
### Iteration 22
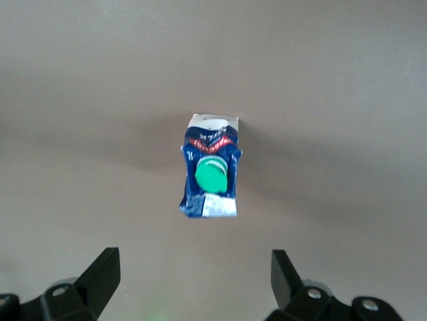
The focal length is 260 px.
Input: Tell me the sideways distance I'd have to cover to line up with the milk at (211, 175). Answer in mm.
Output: Right: 8 mm

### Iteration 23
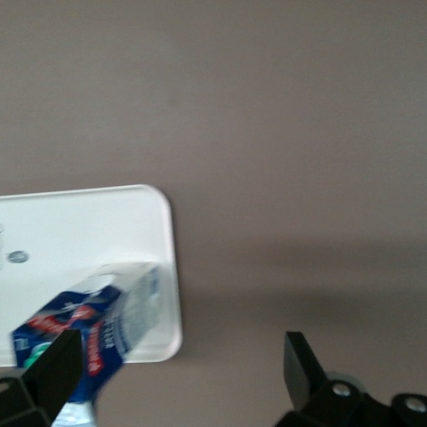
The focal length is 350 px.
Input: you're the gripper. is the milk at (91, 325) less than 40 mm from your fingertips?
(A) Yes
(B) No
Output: (B)
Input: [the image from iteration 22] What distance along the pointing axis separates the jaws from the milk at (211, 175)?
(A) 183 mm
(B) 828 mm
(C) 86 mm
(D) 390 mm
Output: (C)
